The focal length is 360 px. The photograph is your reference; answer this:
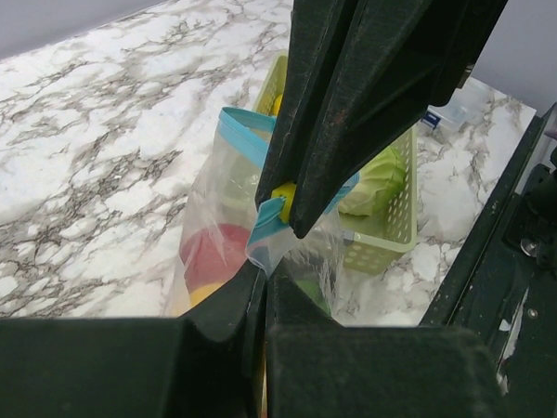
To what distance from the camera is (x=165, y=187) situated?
46.8 centimetres

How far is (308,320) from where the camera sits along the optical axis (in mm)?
79

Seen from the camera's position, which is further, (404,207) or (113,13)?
(113,13)

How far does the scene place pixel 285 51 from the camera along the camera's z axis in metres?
0.688

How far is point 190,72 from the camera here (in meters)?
0.615

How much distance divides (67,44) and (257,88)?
0.329 metres

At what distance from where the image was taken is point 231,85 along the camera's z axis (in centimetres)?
60.8

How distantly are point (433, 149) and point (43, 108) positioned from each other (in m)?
0.593

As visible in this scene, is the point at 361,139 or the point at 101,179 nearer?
the point at 361,139

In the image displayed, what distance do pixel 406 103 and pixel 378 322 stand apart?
31.4cm

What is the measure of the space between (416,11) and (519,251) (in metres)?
0.496

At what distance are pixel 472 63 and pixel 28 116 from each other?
56.9cm

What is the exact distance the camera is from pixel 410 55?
12.6cm

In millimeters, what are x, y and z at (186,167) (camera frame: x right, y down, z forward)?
(-124, -55, 491)

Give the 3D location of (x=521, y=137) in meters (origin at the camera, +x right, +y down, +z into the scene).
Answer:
(0.430, -0.126, 0.636)

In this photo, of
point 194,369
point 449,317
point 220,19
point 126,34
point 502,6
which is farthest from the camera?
point 220,19

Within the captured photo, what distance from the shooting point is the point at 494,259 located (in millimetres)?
470

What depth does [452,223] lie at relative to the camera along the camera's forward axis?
1.633ft

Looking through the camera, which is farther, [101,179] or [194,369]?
[101,179]

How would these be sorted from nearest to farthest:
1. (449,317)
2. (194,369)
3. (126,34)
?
(194,369) < (449,317) < (126,34)

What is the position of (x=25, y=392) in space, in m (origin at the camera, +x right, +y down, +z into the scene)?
(-0.020, 0.015, 0.029)

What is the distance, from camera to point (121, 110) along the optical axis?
0.540 meters

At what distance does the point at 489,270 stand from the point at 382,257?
0.583 ft
